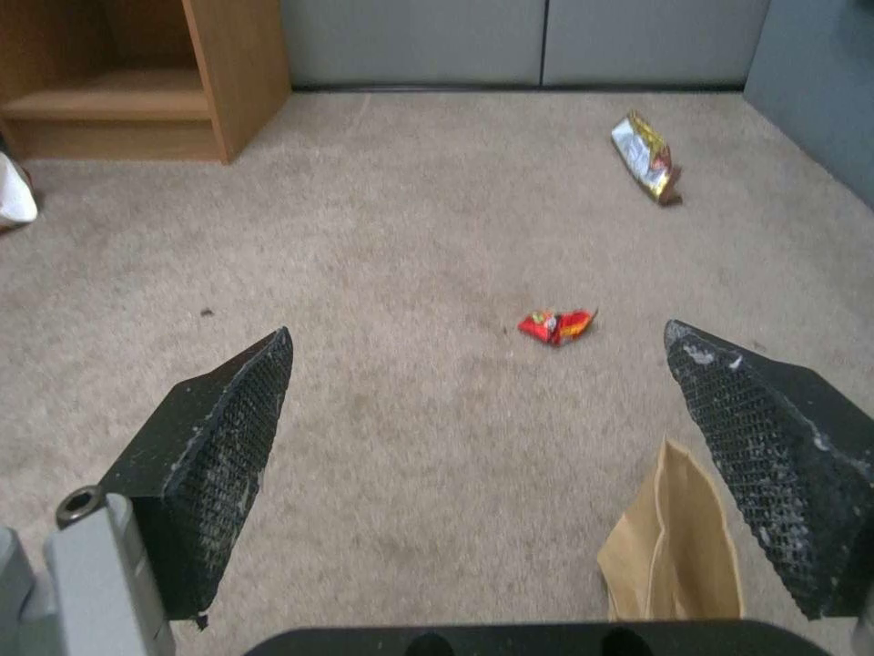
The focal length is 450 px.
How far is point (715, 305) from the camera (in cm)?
46.9
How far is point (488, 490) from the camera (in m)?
0.342
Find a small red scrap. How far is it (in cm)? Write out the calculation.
Position in the image: (547, 326)
Edges: (519, 329), (587, 327)
Apparent span = sqrt((587 - 519)^2 + (329 - 327)^2) = 68 px
Actual span ≈ 6.7 cm
Distance = focal length * actual span / apparent span = 450 * 6.7 / 68 = 44.3 cm
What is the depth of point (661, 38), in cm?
84.2
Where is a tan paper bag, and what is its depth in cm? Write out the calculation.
Position in the image: (669, 558)
Edges: (605, 543), (725, 525)
Apparent span = sqrt((725 - 605)^2 + (543 - 525)^2) = 121 px
Actual span ≈ 7.2 cm
Distance = focal length * actual span / apparent span = 450 * 7.2 / 121 = 26.8 cm
